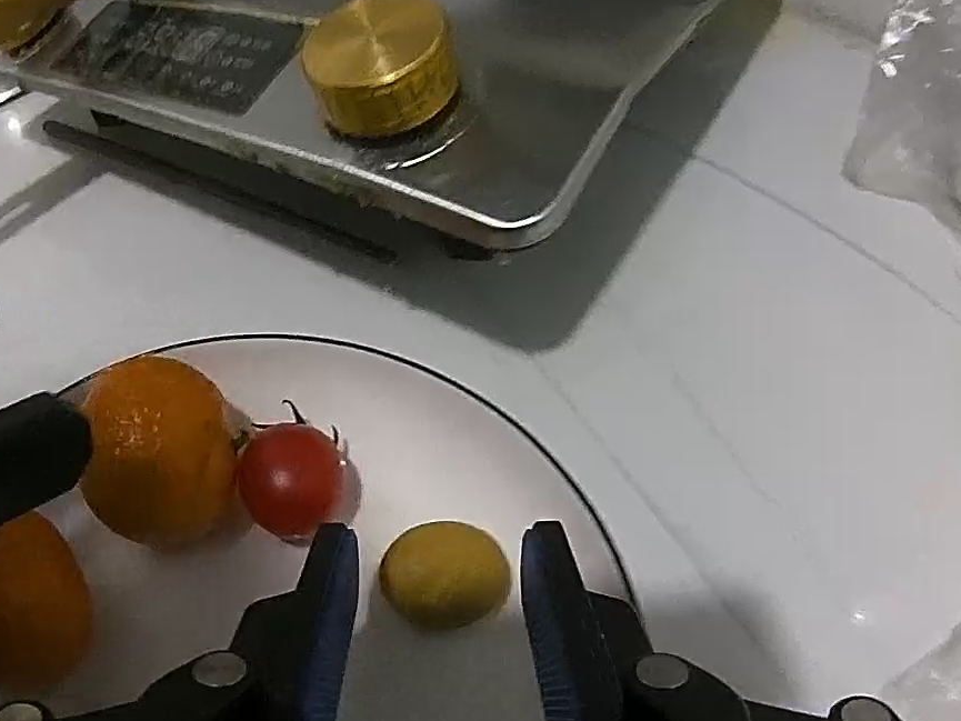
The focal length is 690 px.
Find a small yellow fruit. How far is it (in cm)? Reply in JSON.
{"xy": [446, 572], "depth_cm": 13.7}
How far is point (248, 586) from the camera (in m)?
0.155
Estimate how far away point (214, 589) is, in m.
0.154
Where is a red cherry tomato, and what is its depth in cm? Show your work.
Pixel: (290, 480)
Edges: (281, 422), (302, 540)
Size in pixels = sqrt((302 - 281)^2 + (540 - 422)^2) = 120 px
True size ≈ 2.8 cm
Distance = focal length * true size / size in pixels = 690 * 2.8 / 120 = 16.1 cm
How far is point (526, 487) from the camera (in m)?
0.148
